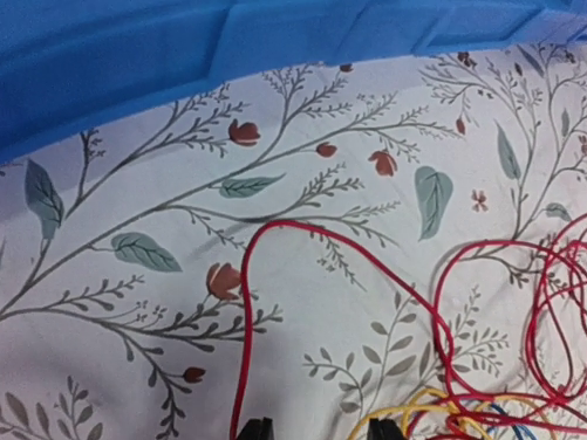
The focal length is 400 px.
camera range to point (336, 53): 12.4 centimeters.
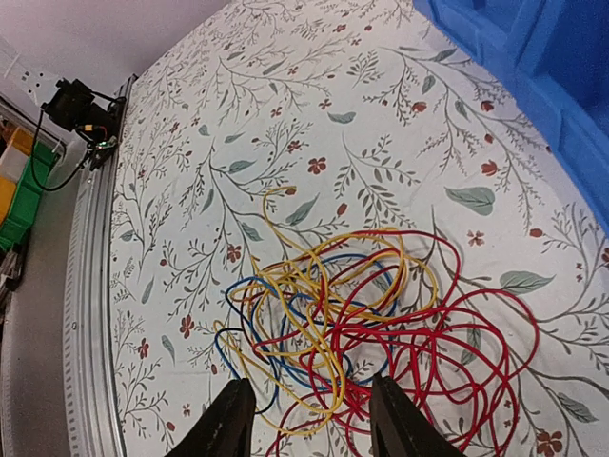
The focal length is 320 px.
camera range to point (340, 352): 17.5 centimeters.
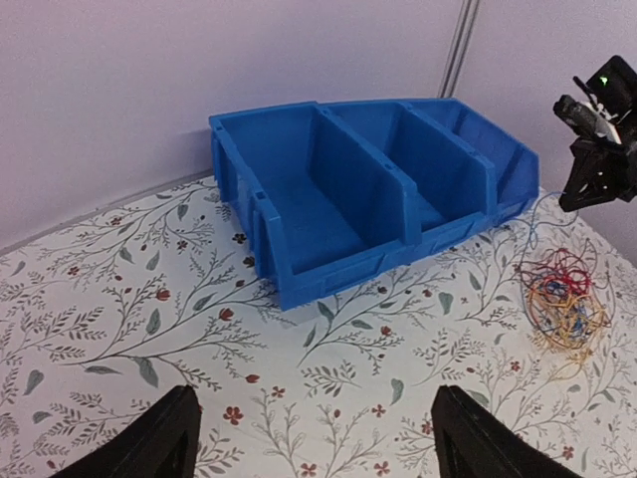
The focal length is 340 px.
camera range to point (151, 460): 6.2 centimeters.
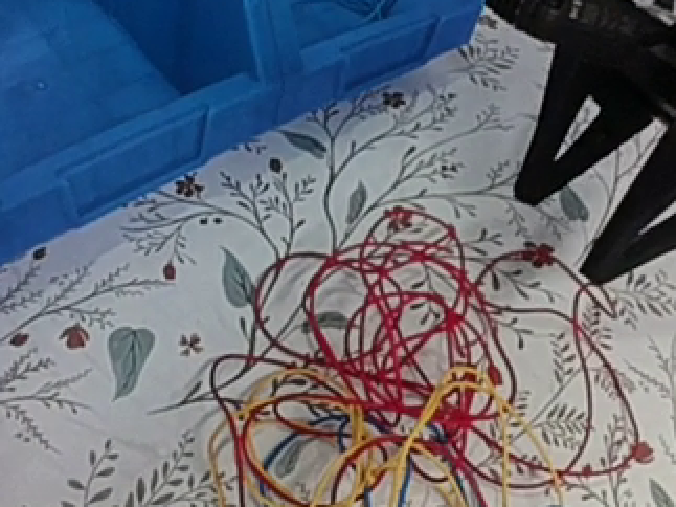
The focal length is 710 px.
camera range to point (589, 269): 28.4 centimeters.
